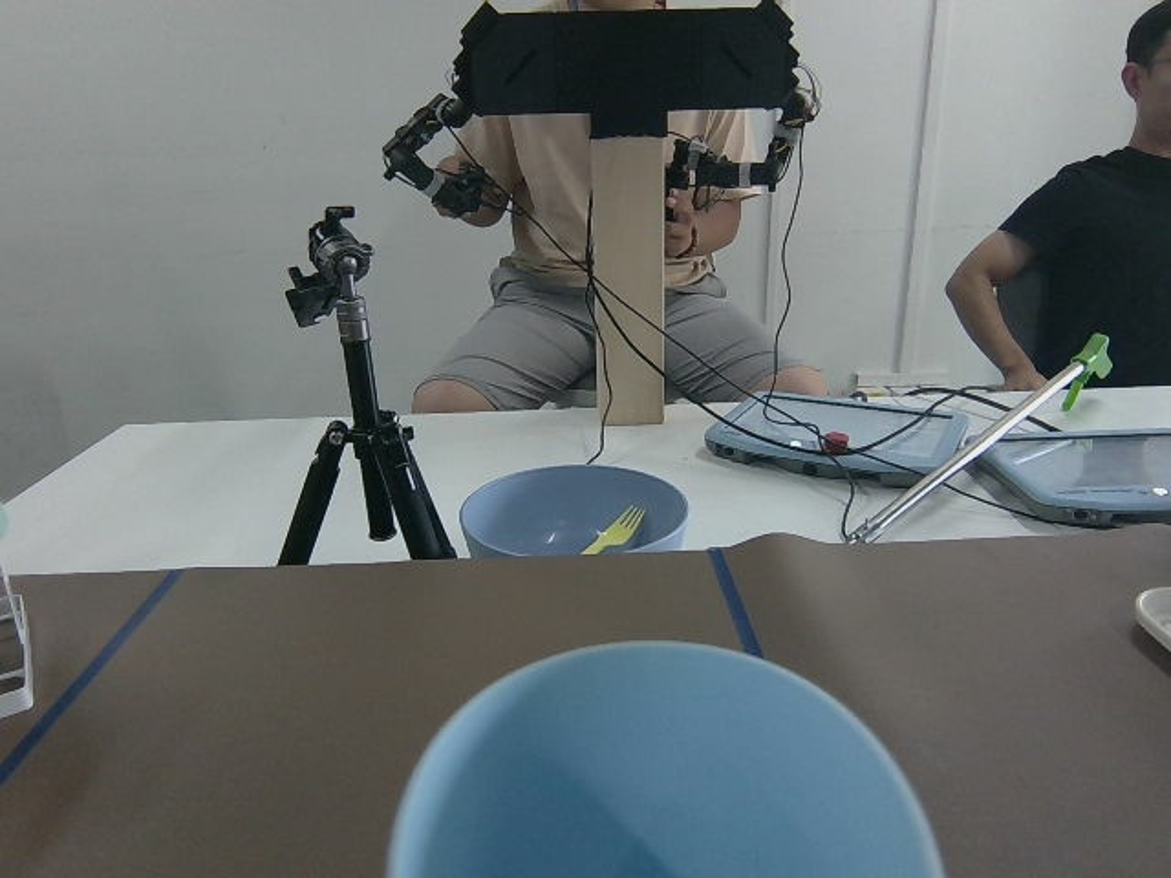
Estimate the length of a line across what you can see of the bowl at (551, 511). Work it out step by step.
Physical span ≈ 19.5 cm
Edge pixels: (459, 512), (686, 507)
Span in the image = √((686 − 459)² + (512 − 507)²) = 227 px
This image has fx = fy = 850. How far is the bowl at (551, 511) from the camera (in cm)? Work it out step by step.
Depth = focal length × physical span / span in the image = 850 × 19.5 / 227 = 73.0 cm
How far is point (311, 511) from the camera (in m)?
0.674
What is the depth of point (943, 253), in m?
2.480
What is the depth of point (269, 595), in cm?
58.7
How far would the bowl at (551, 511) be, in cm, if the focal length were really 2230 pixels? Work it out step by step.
Depth = focal length × physical span / span in the image = 2230 × 19.5 / 227 = 191.6 cm
